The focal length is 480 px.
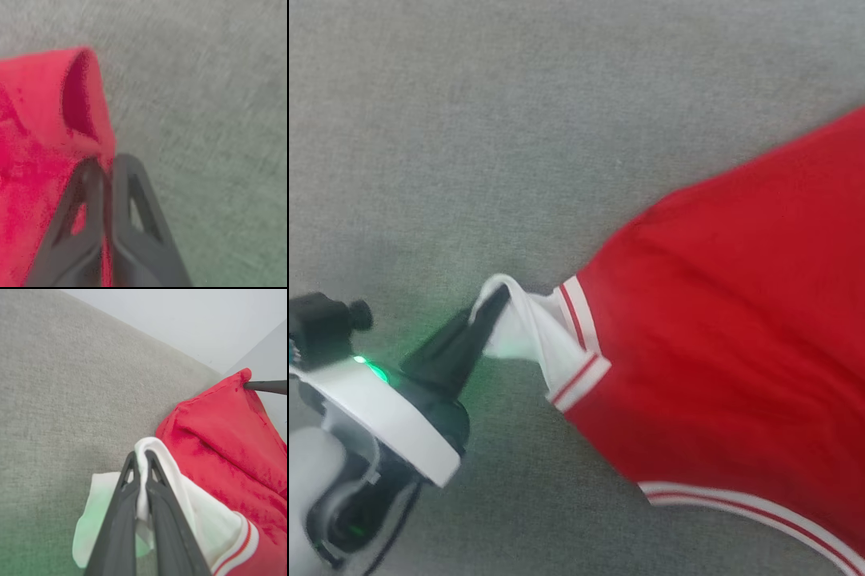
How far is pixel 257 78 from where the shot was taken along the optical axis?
0.504 feet

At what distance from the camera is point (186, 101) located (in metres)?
0.153

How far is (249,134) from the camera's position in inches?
5.93

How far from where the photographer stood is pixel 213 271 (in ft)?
0.474

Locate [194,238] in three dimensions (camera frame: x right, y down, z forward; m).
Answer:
(0.015, 0.027, 0.146)

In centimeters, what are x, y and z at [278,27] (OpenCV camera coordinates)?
(4.4, -3.8, 15.7)

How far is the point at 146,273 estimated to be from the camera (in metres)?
0.075

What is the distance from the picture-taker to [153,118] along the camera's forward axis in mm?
153

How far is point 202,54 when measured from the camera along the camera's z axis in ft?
0.512

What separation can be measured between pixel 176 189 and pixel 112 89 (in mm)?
38

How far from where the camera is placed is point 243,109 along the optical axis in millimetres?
152

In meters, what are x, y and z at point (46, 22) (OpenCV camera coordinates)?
(-0.034, -0.042, 0.161)

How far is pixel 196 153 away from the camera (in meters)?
0.150
